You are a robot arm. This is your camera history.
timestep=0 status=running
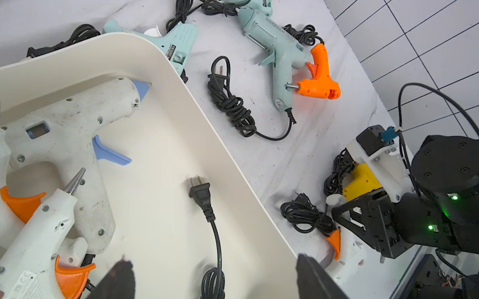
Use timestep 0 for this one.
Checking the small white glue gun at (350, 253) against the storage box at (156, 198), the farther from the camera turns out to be the small white glue gun.
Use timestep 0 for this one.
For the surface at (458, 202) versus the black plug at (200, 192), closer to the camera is the surface at (458, 202).
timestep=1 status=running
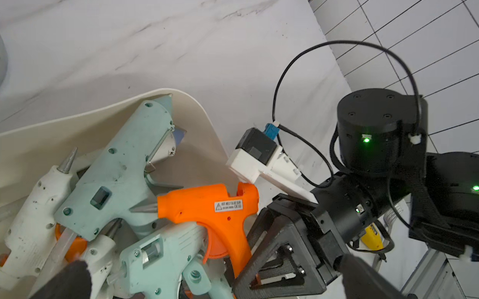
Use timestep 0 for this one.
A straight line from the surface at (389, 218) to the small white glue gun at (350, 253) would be 89 mm long.
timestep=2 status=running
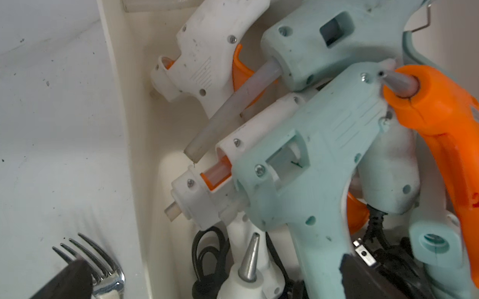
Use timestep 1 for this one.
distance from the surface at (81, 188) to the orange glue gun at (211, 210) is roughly 115 mm
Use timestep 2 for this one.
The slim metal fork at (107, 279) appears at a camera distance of 193 mm.
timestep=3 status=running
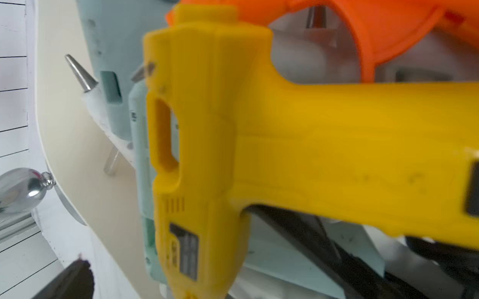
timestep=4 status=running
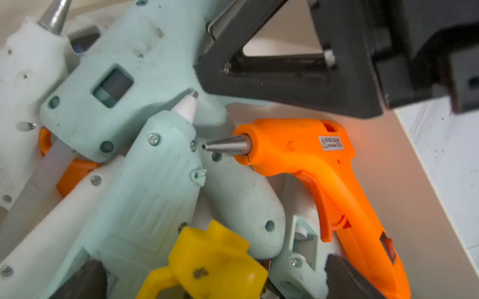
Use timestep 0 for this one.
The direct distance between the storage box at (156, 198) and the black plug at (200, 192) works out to 54 mm.
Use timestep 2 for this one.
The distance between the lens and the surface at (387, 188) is 165 mm.
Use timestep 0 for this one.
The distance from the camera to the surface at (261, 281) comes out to 353 mm.
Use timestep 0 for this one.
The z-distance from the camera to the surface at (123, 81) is 277 mm.
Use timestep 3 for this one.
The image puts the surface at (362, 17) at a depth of 69 mm.
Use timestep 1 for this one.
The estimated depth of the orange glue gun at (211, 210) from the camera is 232 mm.
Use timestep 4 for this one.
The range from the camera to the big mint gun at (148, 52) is 109 mm.
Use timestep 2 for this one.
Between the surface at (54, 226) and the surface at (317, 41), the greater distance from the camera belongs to the surface at (54, 226).
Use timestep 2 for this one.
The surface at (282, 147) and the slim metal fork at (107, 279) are 166 mm apart.
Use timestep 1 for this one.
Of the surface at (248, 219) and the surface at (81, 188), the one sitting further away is the surface at (248, 219).
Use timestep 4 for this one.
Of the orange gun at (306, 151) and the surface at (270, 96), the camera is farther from the orange gun at (306, 151).
